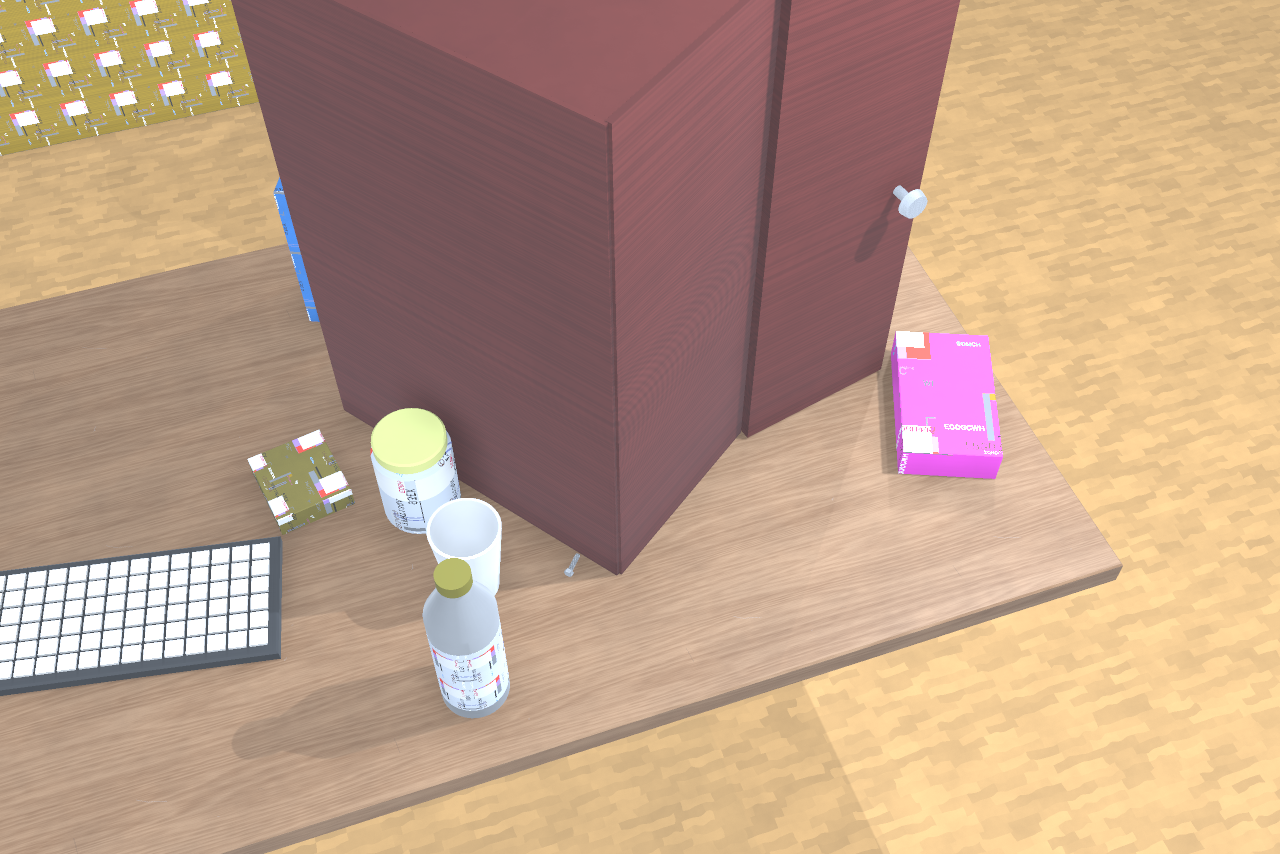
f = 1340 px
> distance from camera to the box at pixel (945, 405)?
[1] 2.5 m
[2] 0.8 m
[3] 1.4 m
[3]
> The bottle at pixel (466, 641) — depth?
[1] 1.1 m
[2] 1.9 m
[1]
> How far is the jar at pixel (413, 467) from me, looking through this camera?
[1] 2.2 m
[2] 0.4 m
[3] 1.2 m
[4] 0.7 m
[3]
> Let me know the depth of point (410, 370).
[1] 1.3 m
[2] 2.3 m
[1]
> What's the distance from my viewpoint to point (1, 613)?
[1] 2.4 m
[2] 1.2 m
[2]
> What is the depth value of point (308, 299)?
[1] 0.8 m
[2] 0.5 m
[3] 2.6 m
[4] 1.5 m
[4]
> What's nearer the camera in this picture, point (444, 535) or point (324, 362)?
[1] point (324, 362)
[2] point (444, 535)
[2]
